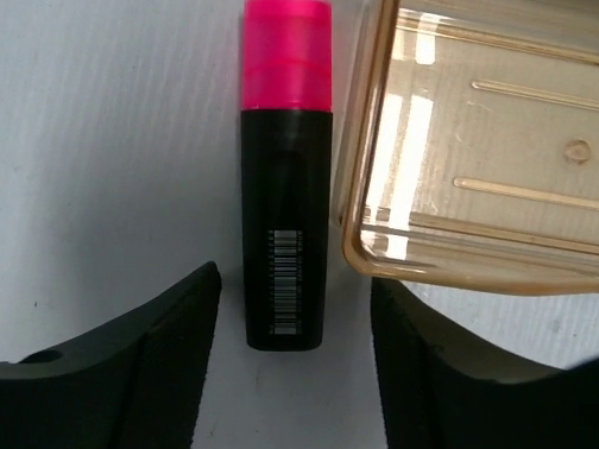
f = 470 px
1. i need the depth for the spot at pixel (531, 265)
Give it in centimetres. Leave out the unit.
15.3
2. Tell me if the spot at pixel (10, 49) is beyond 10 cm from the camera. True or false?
True.
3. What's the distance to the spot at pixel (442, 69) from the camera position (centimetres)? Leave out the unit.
14.7
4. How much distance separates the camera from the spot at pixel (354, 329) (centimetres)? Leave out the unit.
15.4
